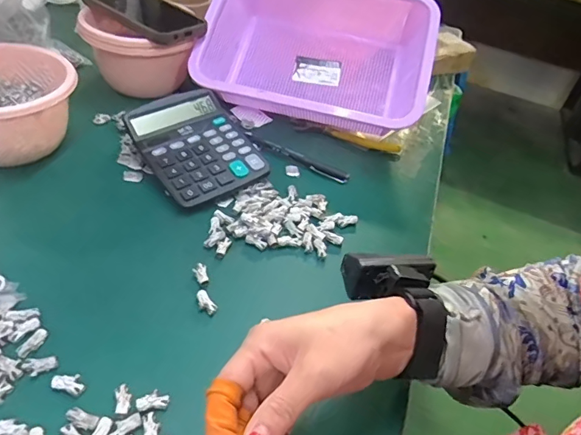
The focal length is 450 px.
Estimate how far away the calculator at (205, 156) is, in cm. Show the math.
Endpoints: (170, 95), (224, 197)
Physical size ≈ 13.4 cm
Apparent size = √((224 − 170)² + (197 − 95)²) = 115 px
Distance = focal length × physical size ÷ apparent size = 450 × 13.4 ÷ 115 = 52.4 cm
